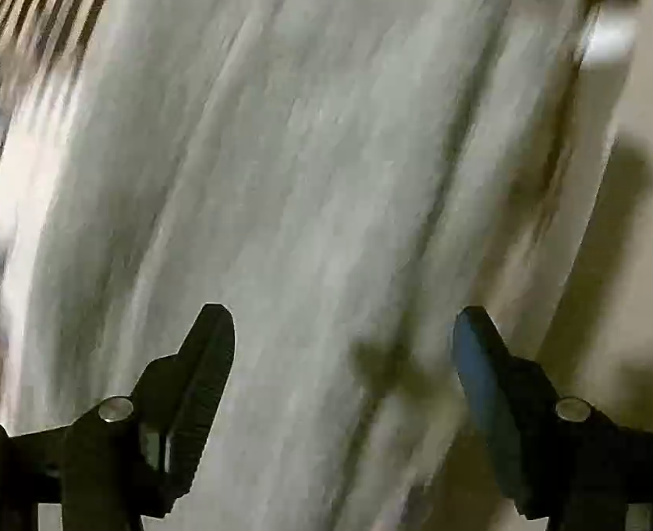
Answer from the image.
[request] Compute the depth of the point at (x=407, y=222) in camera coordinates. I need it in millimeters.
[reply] Approx. 146 millimeters
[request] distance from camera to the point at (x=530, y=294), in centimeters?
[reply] Approx. 14.1 centimeters
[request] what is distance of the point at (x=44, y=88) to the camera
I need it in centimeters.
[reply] Approx. 21.4 centimeters
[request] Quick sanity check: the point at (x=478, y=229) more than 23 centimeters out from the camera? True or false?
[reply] False
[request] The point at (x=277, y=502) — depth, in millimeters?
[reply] Approx. 169 millimeters
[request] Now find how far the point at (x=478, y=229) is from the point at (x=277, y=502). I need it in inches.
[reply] Approx. 4.9 inches
